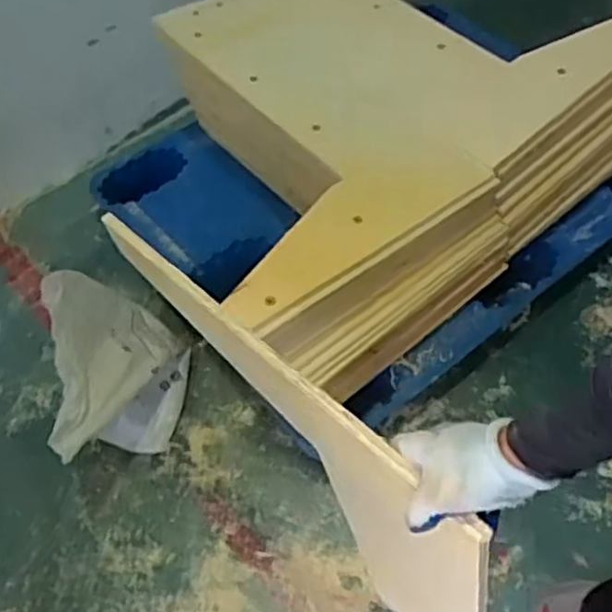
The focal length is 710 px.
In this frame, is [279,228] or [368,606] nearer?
[368,606]

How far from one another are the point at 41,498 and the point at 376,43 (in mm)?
1227

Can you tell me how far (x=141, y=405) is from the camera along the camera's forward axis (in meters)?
1.579

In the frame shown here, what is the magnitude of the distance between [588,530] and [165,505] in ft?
2.799

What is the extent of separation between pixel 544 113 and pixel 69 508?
1.347 m

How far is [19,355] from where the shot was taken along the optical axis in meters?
1.782

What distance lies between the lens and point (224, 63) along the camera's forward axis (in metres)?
1.393

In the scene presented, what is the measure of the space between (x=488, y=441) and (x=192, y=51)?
1166 millimetres

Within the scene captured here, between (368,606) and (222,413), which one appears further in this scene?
(222,413)

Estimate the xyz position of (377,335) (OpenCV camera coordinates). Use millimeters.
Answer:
(135, 54, 1330)

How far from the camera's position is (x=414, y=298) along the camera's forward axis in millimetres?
1353

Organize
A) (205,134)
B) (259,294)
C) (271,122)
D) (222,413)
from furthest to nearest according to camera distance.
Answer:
(205,134) → (222,413) → (271,122) → (259,294)

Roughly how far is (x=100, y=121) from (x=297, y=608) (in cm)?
139.6

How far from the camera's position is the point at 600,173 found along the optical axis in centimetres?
167.7

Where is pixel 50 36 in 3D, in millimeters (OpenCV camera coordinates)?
(-665, -703, 1855)

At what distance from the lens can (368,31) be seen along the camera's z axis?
156.9cm

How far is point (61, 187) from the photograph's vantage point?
2.137m

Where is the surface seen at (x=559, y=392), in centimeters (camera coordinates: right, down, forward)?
(56.1, 19.2, 155.5)

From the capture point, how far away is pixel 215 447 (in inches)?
61.59

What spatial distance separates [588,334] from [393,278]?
0.659 meters

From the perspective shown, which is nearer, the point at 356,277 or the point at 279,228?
the point at 356,277

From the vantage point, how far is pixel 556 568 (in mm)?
1356

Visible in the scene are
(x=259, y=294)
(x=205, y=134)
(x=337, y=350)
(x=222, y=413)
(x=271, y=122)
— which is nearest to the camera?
(x=259, y=294)
